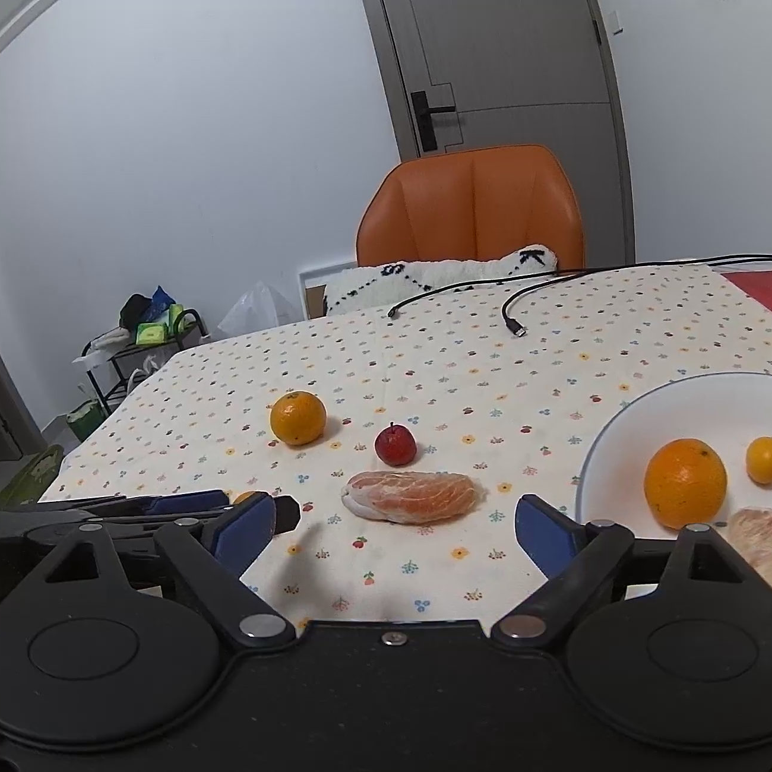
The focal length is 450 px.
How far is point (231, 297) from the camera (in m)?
1.805
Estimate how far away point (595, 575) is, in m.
0.069
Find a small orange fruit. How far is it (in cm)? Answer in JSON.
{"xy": [686, 478], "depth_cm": 15.8}
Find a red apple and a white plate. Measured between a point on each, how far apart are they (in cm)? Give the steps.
Red apple: pixel (396, 446), depth ≈ 26.4 cm
White plate: pixel (723, 408), depth ≈ 19.9 cm
Difference across the image ≈ 18.4 cm
Depth difference = 26.4 − 19.9 = 6.5 cm
Straight-line distance = √(difference across the image² + depth difference²) = √(18.4² + 6.5²) = 19.5 cm
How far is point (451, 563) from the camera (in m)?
0.199
